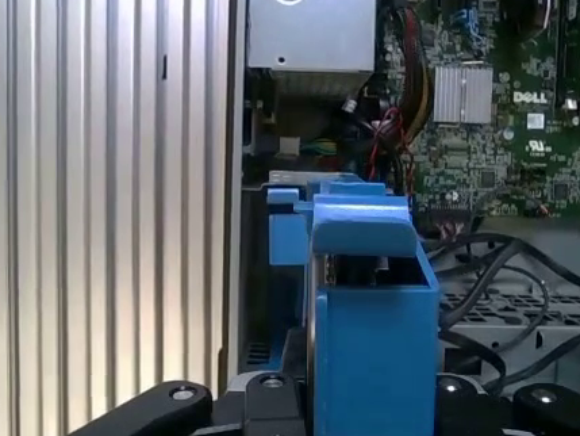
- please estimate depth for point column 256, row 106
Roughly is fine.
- Maybe 0.29 m.
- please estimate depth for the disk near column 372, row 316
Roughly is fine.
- Maybe 0.10 m.
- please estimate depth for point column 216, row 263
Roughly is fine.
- Maybe 0.44 m.
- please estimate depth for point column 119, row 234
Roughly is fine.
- Maybe 0.44 m.
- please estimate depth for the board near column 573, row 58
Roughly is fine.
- Maybe 0.38 m.
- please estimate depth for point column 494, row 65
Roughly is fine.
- Maybe 0.40 m.
